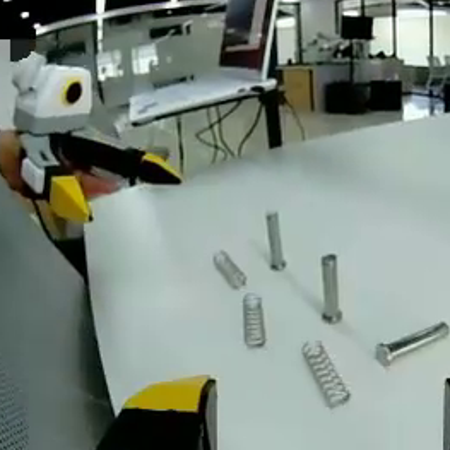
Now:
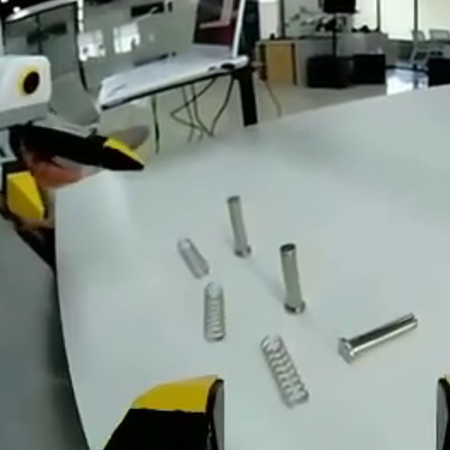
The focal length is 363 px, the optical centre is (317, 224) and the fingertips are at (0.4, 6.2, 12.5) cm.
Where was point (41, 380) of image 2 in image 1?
[74, 385]
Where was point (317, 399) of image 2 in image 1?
[356, 401]
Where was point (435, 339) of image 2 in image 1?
out of view
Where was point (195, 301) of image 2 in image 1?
[234, 310]
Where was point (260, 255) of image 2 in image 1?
[295, 269]
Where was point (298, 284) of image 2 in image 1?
[336, 294]
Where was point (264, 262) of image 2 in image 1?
[299, 275]
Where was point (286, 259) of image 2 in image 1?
[327, 269]
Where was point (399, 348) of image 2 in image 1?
[433, 353]
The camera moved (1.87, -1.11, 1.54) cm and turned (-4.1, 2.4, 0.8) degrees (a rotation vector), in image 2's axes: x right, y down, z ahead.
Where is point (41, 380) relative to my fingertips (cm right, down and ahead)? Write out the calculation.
In image 1: (74, 385)
Lens distortion: too large to triangulate
Depth ≈ 21.1 cm
Right of the camera ≈ -22.4 cm
Down from the camera ≈ 12.7 cm
From the fingertips = (right, down, depth) - fingertips = (-22.4, 12.7, 21.1) - (0.4, 6.2, 12.5) = (-22.8, 6.5, 8.6) cm
Would closing now pinch that exact spot? no
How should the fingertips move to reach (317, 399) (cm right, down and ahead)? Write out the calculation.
In image 1: (356, 401)
Lens distortion: large, but it has little effect on this depth
Without the rotation = (356, 401) rotated by (4.1, -2.4, -0.8) degrees = (342, 369)
Disparity in y = 369 - 399 = -30 px
Pixels from centre = 369 - 224 = 145 px
Depth = (focal length · move down - pixels from centre · move ahead) / disparity = (363 · (-1.11) - 145 · 1.54) / (-30) = (-402.93 - 223.3) / (-30) = -626.23 / (-30) = 20.9 cm
Right of the camera ≈ 0.0 cm
Down from the camera ≈ 11.0 cm
From the fingertips = (right, down, depth) - fingertips = (0.0, 11.0, 20.9) - (0.4, 6.2, 12.5) = (-0.4, 4.8, 8.4) cm
Would closing now pinch that exact spot? no
